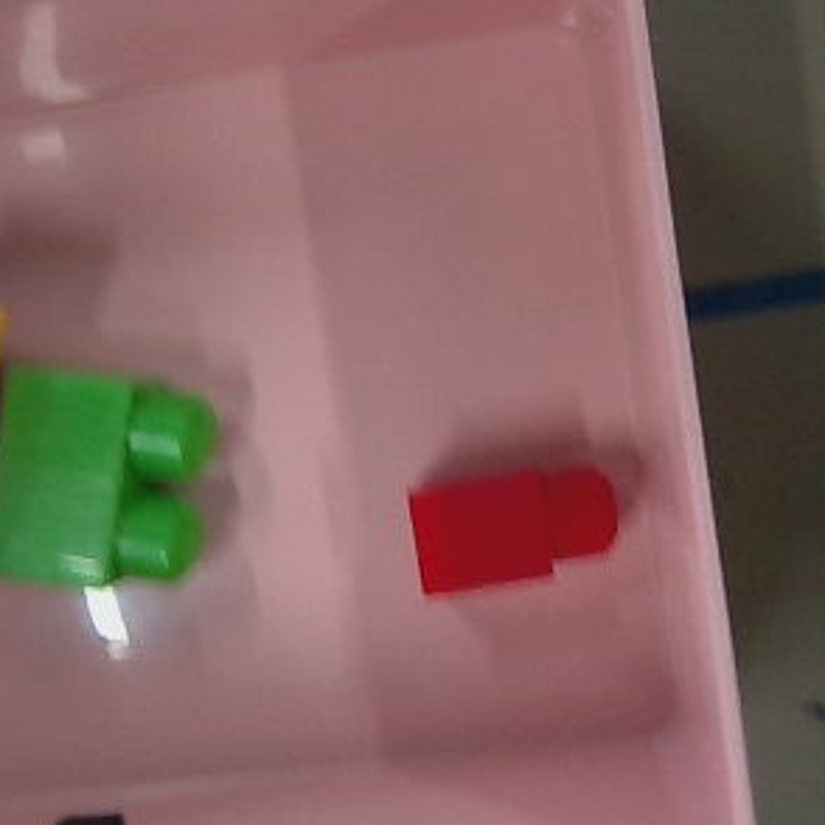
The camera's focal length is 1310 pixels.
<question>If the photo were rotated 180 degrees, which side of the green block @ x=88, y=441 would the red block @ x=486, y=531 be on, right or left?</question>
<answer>left</answer>
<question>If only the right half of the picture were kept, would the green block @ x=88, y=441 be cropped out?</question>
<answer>yes</answer>
